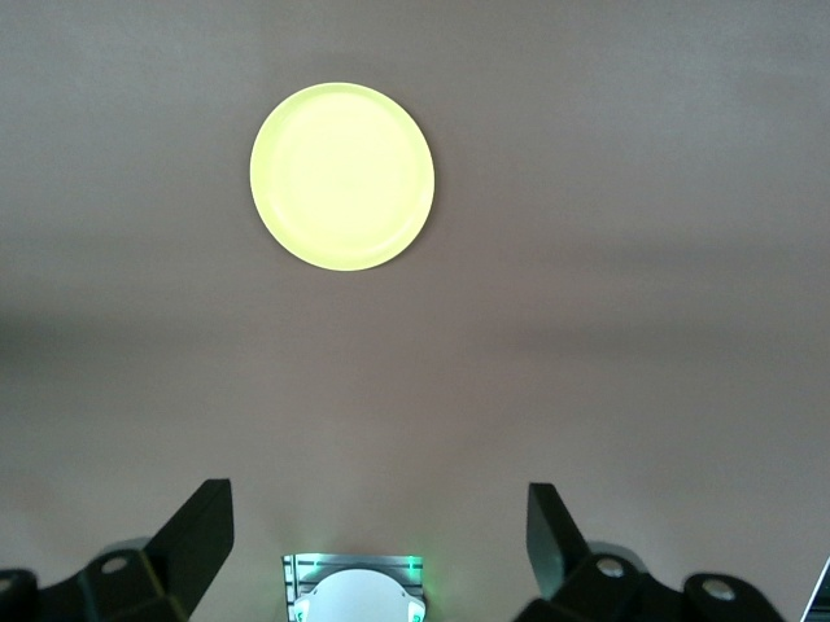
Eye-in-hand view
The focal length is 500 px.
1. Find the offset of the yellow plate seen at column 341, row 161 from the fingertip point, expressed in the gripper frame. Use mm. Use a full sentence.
For the tool tip to get to the yellow plate, move it 64 millimeters to the left, 173 millimeters up and 370 millimeters forward.
